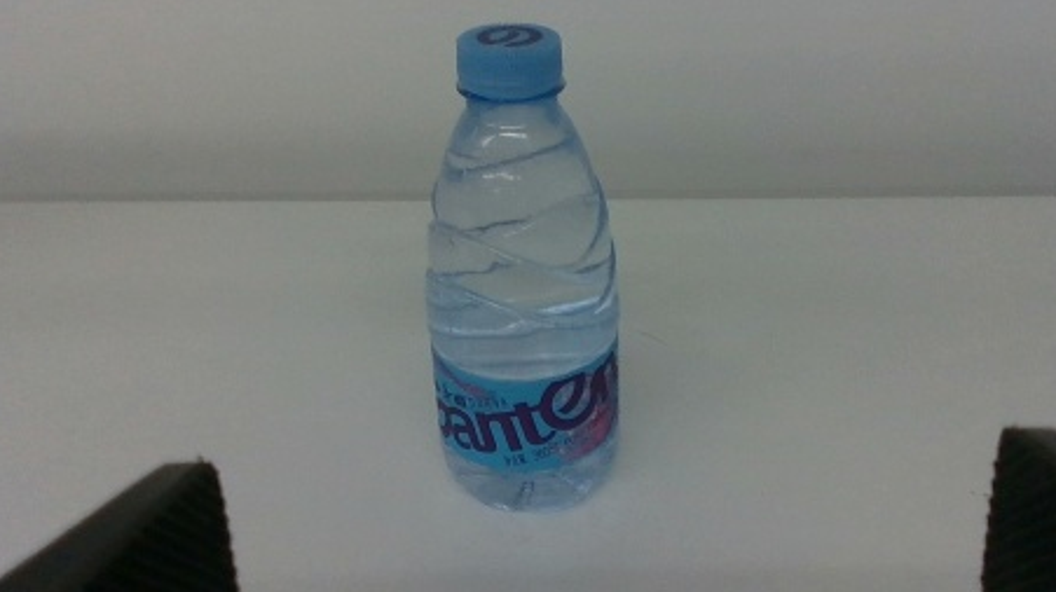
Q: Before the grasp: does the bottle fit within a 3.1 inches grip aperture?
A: Yes
